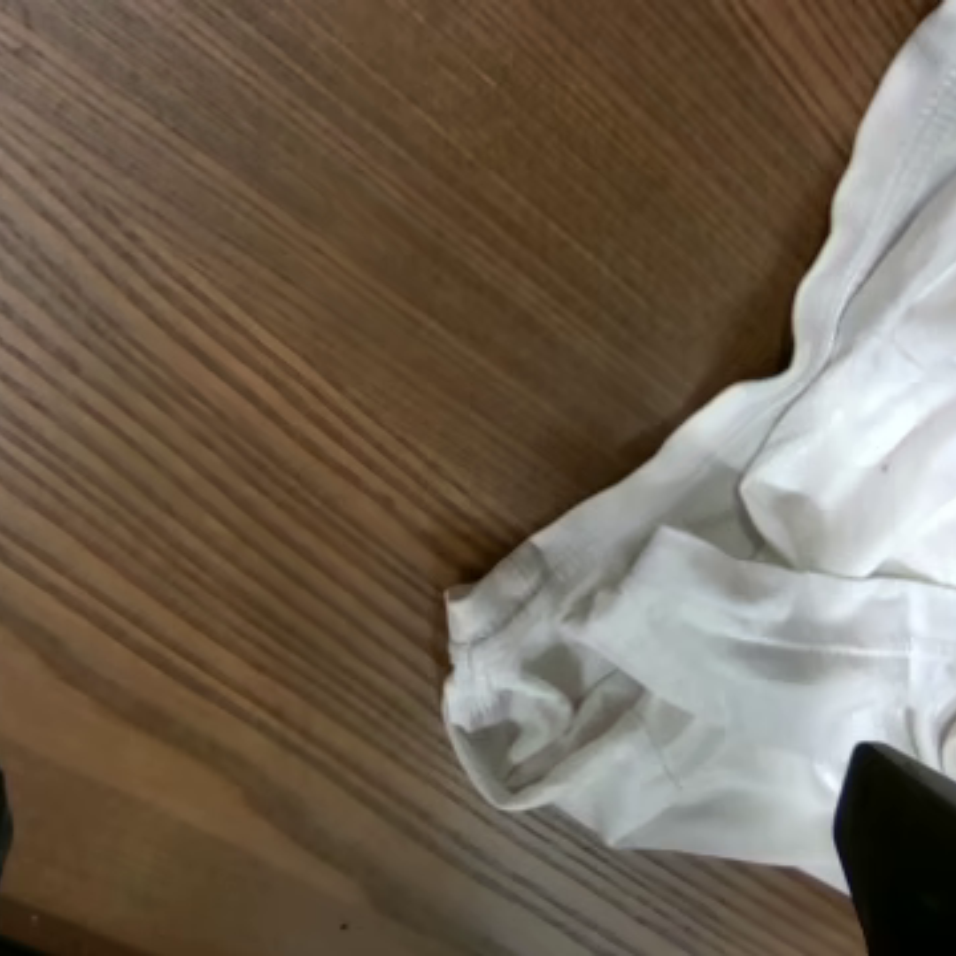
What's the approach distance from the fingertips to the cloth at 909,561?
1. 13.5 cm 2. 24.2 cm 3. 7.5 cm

1

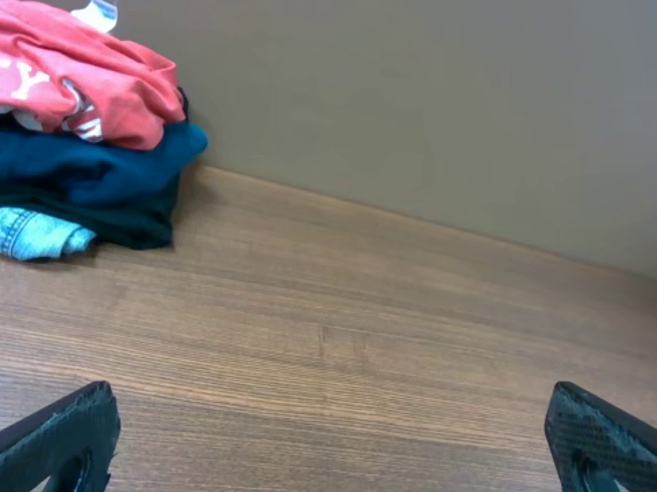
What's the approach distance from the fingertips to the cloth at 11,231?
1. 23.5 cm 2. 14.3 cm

1

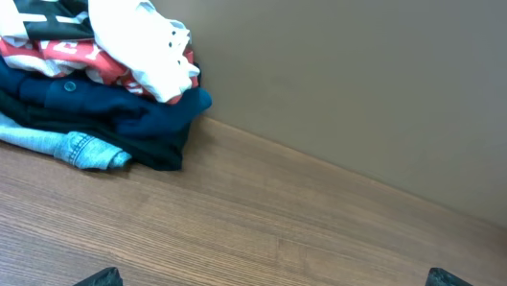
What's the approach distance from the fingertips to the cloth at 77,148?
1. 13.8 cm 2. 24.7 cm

2

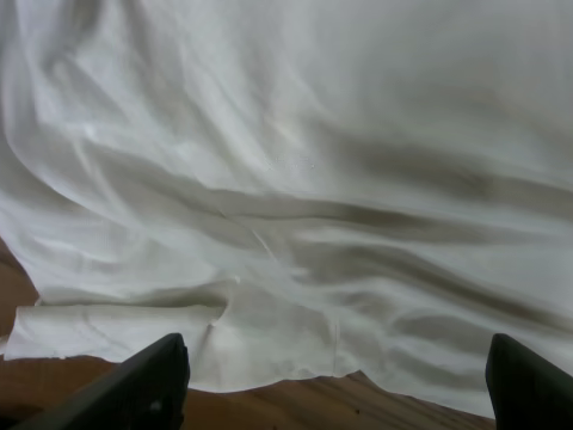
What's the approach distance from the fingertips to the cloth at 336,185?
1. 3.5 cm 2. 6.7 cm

2

